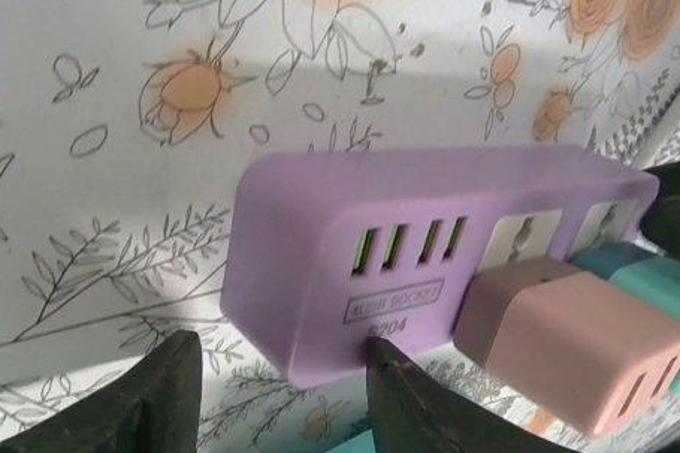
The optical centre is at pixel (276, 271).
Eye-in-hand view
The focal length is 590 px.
- Give the 3D coordinates of the plug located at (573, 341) relative to the camera origin, in mm, with the axis convention x right, y down, z forward.
= (71, 17, 140)
- Where would the purple power strip be in the camera's coordinate system (x right, y down, z forward)? Give x, y, z in mm.
= (16, -5, 125)
